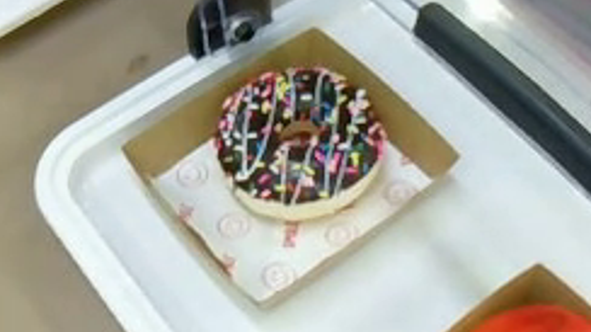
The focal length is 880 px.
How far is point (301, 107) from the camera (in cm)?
48.5
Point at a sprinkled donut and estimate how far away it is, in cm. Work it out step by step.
Pixel: (299, 134)
Opposite edges: (227, 178), (370, 107)
Apparent span = √((370 - 227)² + (178 - 107)²) = 160 px
True span ≈ 8.9 cm
Distance from the camera = focal length · true span / apparent span = 880 · 8.9 / 160 = 49.0 cm
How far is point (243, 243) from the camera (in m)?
0.48
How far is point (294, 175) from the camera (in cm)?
46.6
